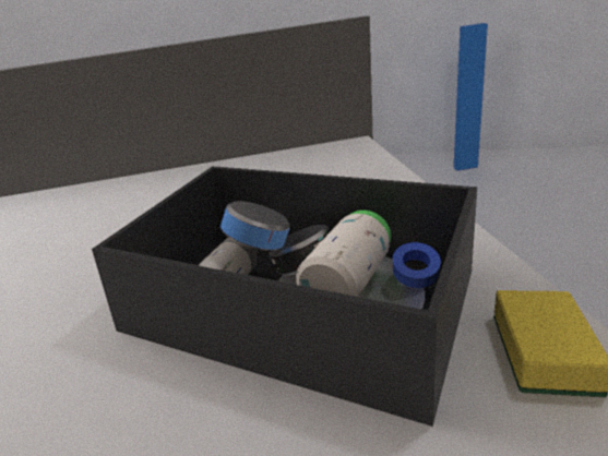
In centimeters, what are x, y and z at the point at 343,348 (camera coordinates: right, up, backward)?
(3.4, -10.9, -46.6)

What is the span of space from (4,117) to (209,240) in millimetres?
580

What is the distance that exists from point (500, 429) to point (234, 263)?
1.118 ft

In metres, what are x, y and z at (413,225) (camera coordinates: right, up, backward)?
(0.140, 0.004, -0.665)

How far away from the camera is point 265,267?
0.710 m

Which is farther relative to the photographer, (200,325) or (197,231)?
(197,231)

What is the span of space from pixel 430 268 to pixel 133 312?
0.353 m

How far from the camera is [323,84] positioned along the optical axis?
110.9 cm

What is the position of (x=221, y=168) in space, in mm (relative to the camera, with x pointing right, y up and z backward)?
(-127, 91, -747)

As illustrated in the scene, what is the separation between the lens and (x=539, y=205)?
249.9 centimetres

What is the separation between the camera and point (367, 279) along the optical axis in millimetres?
555

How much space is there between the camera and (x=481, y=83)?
8.951ft

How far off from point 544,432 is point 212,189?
1.677 feet

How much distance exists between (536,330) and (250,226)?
1.039 ft

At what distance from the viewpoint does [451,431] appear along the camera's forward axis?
18.19 inches

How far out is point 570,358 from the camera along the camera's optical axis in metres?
0.479

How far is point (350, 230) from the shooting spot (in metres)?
0.580

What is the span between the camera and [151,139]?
3.514ft

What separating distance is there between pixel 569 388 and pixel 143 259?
16.82 inches
